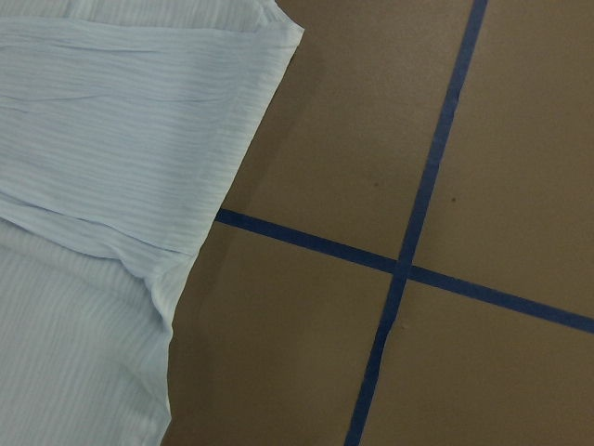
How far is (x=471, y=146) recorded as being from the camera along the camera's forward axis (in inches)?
11.81

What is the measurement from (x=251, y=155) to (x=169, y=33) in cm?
10.4

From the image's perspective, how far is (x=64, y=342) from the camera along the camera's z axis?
0.28 m

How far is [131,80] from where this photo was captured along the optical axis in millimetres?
300

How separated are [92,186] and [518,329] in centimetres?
30.5

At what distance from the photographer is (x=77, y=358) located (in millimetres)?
283

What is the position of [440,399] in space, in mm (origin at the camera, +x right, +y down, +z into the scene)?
(95, 119, 287)

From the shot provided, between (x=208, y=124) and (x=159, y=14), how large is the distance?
9.0cm

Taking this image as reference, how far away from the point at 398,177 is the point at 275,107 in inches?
3.92

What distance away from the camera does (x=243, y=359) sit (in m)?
0.29

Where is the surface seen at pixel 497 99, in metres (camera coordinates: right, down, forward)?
(0.140, -0.086, 0.303)

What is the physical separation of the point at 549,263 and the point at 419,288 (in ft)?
0.30

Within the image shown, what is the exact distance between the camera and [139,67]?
300 mm

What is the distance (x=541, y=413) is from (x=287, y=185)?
230 millimetres

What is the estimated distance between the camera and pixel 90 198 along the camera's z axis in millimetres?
289

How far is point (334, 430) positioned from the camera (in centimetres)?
28.5

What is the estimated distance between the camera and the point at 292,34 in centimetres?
28.6

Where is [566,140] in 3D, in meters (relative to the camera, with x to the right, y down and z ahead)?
(0.188, -0.057, 0.301)
